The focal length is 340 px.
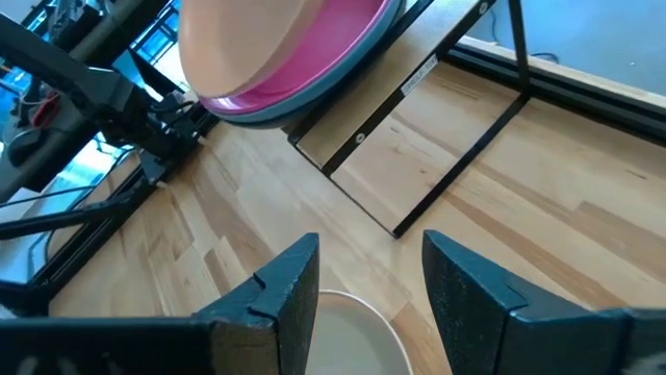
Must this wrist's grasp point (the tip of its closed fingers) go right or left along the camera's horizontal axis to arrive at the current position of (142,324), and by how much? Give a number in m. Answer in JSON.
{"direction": "left", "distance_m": 0.031}

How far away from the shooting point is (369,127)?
24.3 centimetres

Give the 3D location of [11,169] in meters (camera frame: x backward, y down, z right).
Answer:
(-0.833, -0.048, -0.819)

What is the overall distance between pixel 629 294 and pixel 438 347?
0.146 meters

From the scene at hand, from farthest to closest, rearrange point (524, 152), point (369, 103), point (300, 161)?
point (300, 161), point (524, 152), point (369, 103)

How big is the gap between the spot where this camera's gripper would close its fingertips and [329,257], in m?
0.276

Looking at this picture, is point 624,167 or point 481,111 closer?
point 624,167

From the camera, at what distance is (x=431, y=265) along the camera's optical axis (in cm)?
9.5

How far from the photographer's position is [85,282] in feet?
1.921

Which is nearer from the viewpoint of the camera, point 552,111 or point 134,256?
point 552,111

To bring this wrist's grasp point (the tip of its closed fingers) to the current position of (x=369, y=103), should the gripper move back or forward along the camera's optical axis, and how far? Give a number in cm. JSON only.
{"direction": "forward", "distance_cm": 13.1}

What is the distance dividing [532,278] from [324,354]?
0.203 meters

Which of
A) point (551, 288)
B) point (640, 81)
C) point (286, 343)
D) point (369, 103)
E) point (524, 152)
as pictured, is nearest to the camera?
point (286, 343)

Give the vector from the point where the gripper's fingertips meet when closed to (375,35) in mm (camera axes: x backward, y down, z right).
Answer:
(-107, -116, 13)

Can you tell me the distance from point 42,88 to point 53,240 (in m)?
0.473

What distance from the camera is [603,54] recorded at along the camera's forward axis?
1248 millimetres

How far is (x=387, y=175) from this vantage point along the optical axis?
390 millimetres

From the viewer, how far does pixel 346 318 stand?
1.104 feet

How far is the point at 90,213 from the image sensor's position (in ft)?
1.876

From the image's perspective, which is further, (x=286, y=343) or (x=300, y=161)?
(x=300, y=161)

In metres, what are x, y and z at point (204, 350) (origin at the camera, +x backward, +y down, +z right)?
(-0.036, 0.017, -0.014)

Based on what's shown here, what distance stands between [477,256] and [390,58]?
19.4cm

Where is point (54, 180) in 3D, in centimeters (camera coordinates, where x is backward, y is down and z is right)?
(-86.4, -2.0, -73.9)

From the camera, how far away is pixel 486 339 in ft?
0.221

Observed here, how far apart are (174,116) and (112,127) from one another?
0.127m

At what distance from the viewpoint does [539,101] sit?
1.119 ft

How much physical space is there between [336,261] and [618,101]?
11.84 inches
